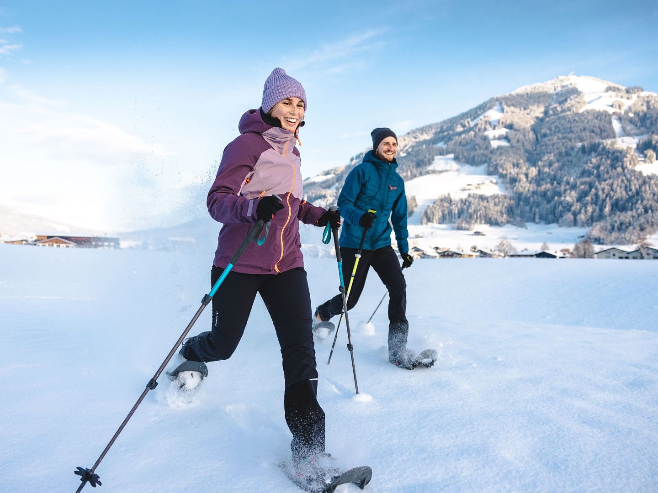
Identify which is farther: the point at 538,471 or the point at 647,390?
the point at 647,390

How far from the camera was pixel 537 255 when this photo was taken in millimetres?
69869

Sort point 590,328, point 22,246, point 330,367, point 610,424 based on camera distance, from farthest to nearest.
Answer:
point 22,246, point 590,328, point 330,367, point 610,424

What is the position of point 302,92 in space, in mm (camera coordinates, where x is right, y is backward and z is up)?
(-159, -2417, 924)

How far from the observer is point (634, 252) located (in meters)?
65.0

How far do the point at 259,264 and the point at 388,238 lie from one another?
2051mm

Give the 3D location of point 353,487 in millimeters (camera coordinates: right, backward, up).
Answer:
(111, -1810, -1083)

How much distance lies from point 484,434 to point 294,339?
47.3 inches

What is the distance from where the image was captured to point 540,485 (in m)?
1.83

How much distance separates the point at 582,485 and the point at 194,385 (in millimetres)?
2270

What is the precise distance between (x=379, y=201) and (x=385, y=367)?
1.54 m

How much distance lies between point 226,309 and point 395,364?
1929 millimetres

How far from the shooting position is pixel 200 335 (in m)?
2.74

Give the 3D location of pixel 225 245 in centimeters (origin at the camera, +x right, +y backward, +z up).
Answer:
(-61, -234, 1)

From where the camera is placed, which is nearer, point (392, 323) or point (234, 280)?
point (234, 280)

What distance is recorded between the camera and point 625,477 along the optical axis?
187 centimetres

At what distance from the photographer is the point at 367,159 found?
394cm

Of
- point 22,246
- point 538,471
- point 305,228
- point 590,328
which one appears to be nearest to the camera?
point 538,471

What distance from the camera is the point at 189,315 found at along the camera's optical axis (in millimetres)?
5656

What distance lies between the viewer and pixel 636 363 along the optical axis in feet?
11.3

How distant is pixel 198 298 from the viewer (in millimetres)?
6404

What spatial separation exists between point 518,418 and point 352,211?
2010mm

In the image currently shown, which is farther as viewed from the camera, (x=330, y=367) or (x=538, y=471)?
(x=330, y=367)
